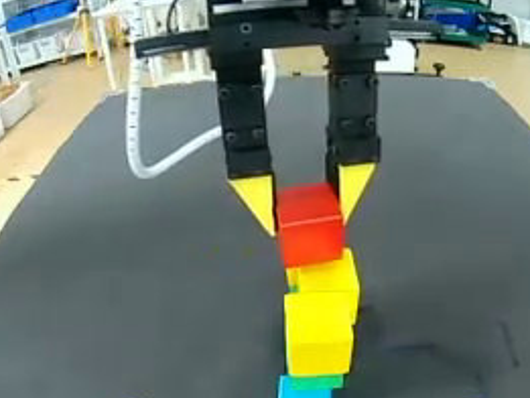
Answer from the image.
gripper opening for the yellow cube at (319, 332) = 0.030 m
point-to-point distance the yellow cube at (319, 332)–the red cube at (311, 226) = 0.050 m
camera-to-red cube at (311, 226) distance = 0.205 m
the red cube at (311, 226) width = 0.031 m
